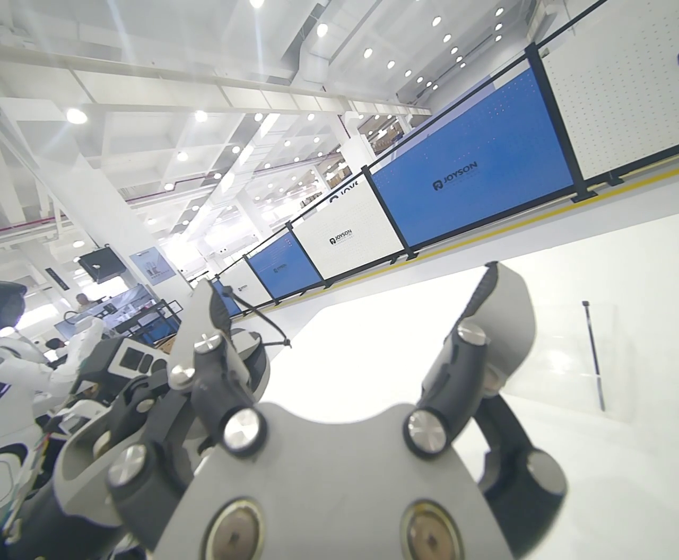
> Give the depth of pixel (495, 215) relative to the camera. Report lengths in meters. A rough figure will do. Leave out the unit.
2.1
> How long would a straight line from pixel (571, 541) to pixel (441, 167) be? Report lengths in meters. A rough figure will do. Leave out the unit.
2.4
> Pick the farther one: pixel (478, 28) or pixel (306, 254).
pixel (478, 28)
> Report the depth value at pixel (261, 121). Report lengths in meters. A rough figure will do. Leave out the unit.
5.5
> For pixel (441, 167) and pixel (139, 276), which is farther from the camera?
pixel (139, 276)
